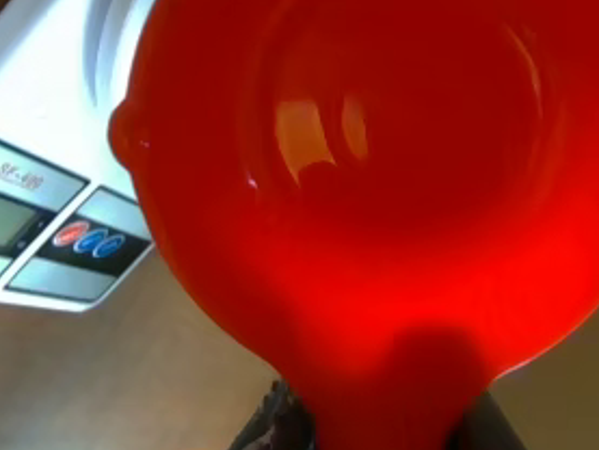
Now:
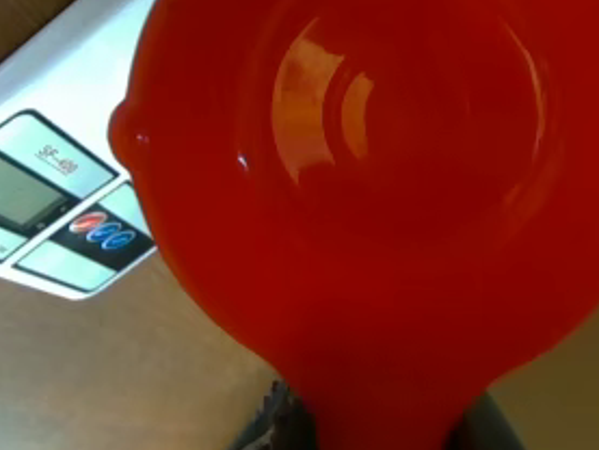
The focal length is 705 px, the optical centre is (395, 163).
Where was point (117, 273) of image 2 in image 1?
[117, 278]
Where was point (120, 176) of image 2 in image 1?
[91, 183]
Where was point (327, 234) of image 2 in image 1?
moved
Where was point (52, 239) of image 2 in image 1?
[38, 255]
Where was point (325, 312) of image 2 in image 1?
moved
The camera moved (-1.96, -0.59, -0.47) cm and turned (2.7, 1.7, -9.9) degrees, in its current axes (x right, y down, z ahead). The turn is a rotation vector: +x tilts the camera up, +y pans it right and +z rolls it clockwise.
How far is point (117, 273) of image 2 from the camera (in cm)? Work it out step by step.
In image 1: (117, 278)
Lens distortion: small
Without the rotation = (117, 278) rotated by (-2.7, -1.7, 9.9) degrees = (72, 261)
Parallax in x = 72 - 117 = -45 px
Pixels from centre = 72 - 395 = -323 px
Depth = (focal length * move right - pixels from centre * move ahead) / parallax = (705 * (-1.96) - (-323) * (-0.47)) / (-45) = (-1381.8 - 151.81) / (-45) = -1533.61 / (-45) = 34.1 cm
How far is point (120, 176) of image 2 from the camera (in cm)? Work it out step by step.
In image 1: (91, 183)
Lens distortion: small
Without the rotation = (91, 183) rotated by (-2.7, -1.7, 9.9) degrees = (64, 161)
Parallax in x = 64 - 120 = -56 px
Pixels from centre = 64 - 395 = -331 px
Depth = (focal length * move right - pixels from centre * move ahead) / parallax = (705 * (-1.96) - (-331) * (-0.47)) / (-56) = (-1381.8 - 155.57) / (-56) = -1537.37 / (-56) = 27.5 cm
